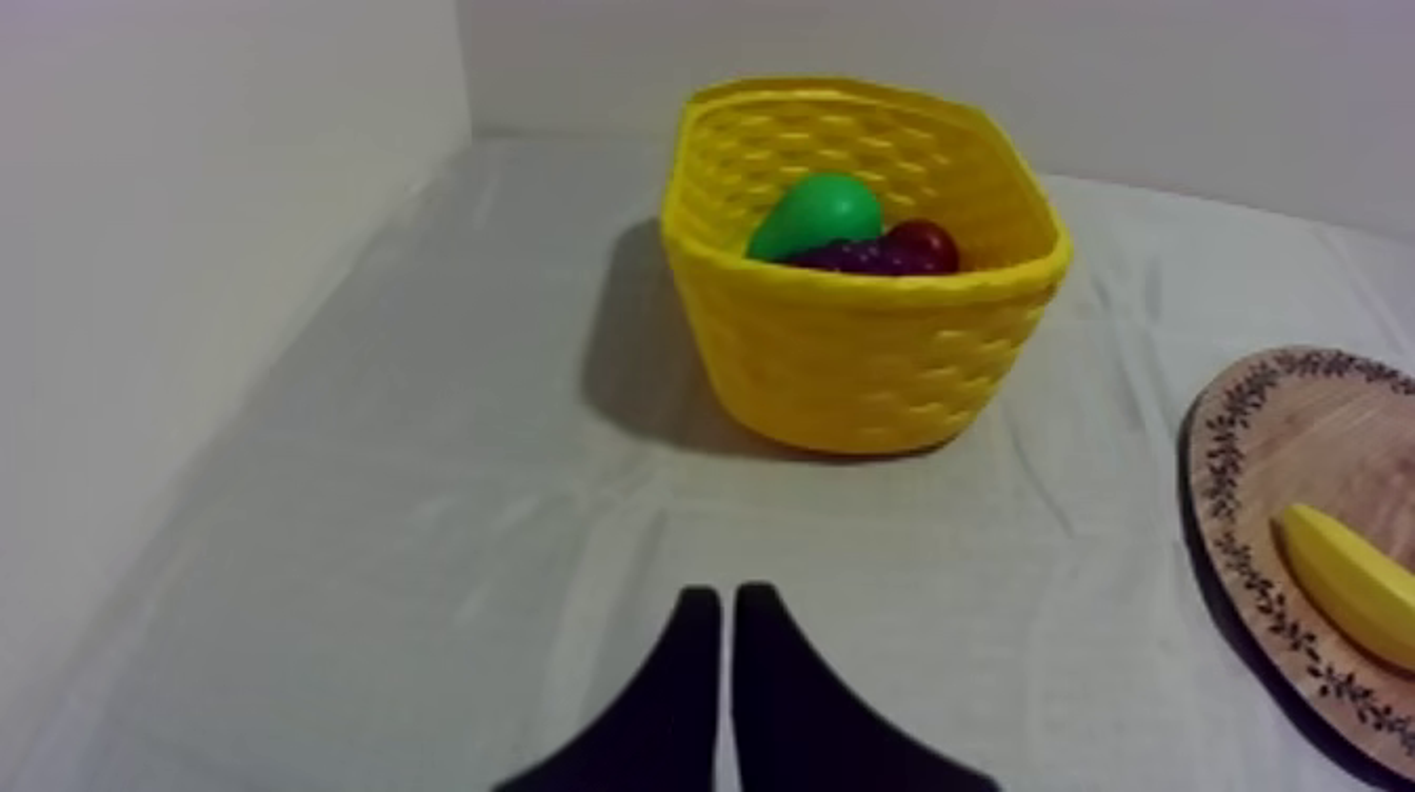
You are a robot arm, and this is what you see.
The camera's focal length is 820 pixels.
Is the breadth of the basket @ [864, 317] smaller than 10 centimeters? no
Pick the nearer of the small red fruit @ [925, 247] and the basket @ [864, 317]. Looks like the basket.
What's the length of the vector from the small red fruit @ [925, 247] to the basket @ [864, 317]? Straight line: 15.3 centimeters.
